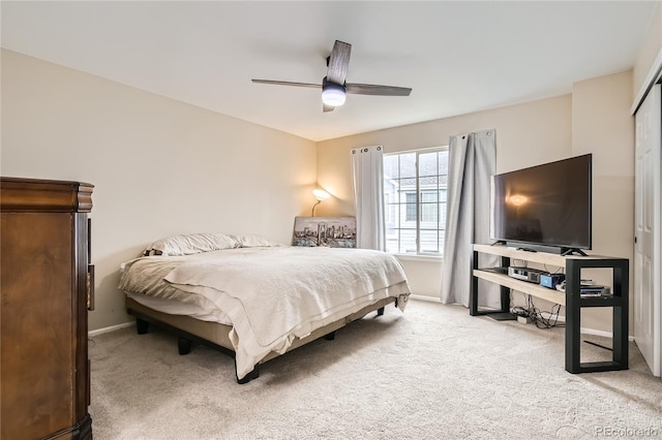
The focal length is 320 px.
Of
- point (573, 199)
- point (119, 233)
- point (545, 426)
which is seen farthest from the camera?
point (119, 233)

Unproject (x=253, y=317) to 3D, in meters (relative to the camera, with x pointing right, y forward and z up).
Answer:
(-0.47, 1.93, -0.60)

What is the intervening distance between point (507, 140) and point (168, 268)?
381 cm

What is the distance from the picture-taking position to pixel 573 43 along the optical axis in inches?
94.5

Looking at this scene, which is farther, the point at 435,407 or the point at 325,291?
the point at 325,291

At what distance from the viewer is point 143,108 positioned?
128 inches

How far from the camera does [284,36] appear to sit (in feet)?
7.54

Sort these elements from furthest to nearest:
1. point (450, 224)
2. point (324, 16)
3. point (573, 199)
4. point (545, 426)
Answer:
1. point (450, 224)
2. point (573, 199)
3. point (324, 16)
4. point (545, 426)

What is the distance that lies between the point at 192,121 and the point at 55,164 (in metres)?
1.42

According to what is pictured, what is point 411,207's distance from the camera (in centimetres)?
460

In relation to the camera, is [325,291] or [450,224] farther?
[450,224]

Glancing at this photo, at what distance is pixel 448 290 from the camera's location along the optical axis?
4035 mm

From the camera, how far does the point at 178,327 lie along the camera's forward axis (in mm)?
2486

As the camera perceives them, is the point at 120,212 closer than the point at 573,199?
No

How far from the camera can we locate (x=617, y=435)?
1.54m

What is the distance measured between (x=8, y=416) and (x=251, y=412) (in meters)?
0.99

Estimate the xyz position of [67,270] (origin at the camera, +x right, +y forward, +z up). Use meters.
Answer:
(-1.05, 1.26, -0.20)

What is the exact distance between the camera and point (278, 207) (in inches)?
189

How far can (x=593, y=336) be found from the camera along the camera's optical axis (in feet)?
9.57

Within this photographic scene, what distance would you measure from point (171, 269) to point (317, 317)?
124 cm

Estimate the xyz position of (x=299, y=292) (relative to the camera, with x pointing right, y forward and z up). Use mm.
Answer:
(-218, 2193, -504)

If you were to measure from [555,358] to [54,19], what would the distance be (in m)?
4.28

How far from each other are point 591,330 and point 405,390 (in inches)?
88.9
